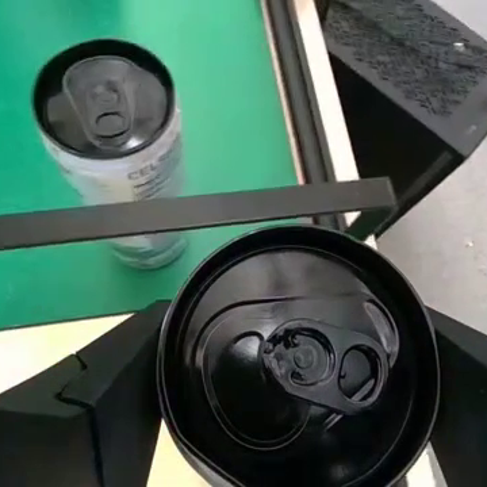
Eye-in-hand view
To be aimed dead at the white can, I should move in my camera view up.
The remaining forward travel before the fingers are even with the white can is 7.5cm.
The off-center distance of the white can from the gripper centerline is 6.4cm left.
